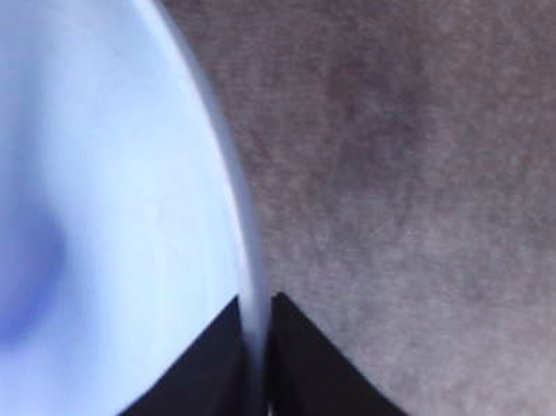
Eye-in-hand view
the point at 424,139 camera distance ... 0.20 m
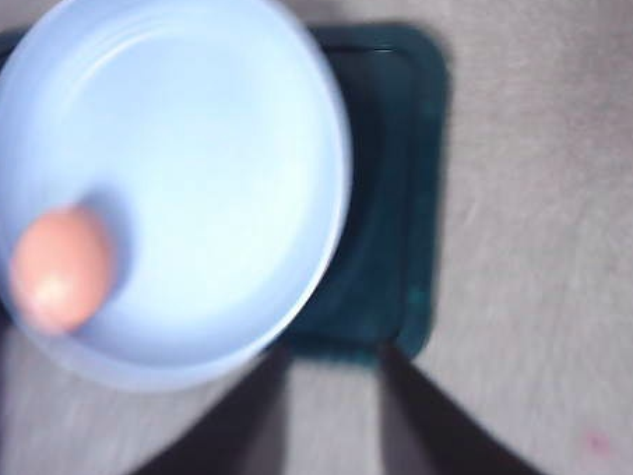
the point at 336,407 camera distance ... 0.31 m
